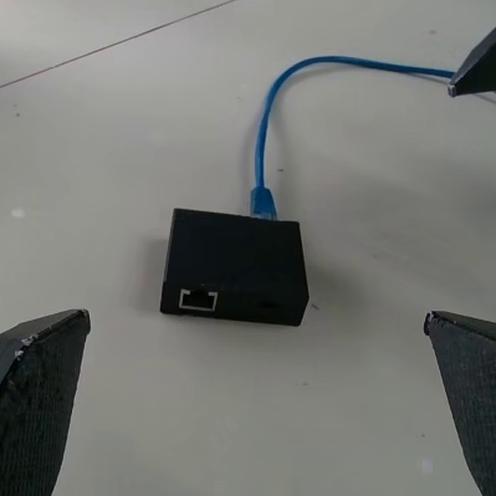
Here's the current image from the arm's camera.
1. The small black box — how wide is it in reality? Tell me briefly.
The small black box: about 5.4 centimeters.
2. Let me know the depth of the small black box. Tell me briefly.
19.0 centimeters, roughly.
